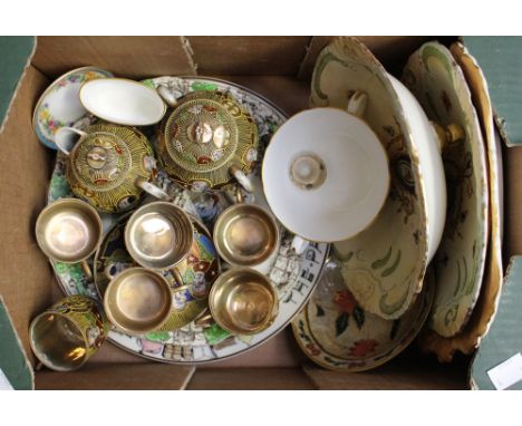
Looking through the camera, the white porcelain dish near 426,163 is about 659 millimeters away.
